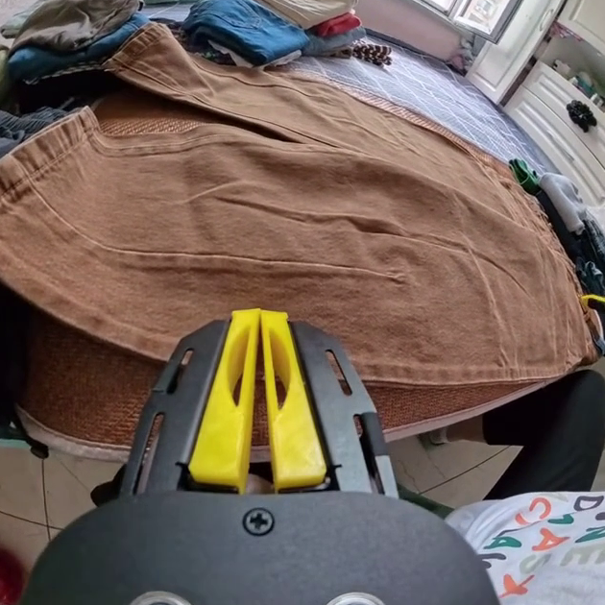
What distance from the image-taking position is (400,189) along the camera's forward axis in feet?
1.50

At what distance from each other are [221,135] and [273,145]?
85 millimetres

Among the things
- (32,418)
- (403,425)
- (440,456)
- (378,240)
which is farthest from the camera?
(440,456)

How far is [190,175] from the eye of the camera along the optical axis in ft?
1.07

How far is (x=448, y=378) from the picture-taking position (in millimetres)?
333

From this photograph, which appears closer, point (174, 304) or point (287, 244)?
point (174, 304)

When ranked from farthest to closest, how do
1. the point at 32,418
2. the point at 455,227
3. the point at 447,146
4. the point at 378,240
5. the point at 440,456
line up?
the point at 440,456
the point at 447,146
the point at 455,227
the point at 378,240
the point at 32,418

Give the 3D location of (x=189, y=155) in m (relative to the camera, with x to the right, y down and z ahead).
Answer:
(-0.160, -0.221, 0.344)

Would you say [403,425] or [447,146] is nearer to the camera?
[403,425]

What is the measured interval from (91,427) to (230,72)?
0.84 metres

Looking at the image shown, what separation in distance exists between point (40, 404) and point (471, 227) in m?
0.76

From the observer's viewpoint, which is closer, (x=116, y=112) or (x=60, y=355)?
(x=60, y=355)

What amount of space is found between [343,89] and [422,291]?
763 mm

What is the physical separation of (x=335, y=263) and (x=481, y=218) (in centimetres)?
46.2

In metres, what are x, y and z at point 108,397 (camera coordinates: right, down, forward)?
(-0.186, 0.092, 0.209)

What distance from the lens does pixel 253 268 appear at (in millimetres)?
293

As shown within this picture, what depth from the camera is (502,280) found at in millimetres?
487

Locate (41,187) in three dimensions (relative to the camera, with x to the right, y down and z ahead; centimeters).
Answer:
(-26.7, -12.7, 18.2)

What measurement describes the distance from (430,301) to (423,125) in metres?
0.84

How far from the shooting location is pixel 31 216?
16.6 cm

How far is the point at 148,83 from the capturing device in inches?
14.78

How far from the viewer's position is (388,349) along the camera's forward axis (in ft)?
1.02

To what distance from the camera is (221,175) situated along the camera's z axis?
338mm
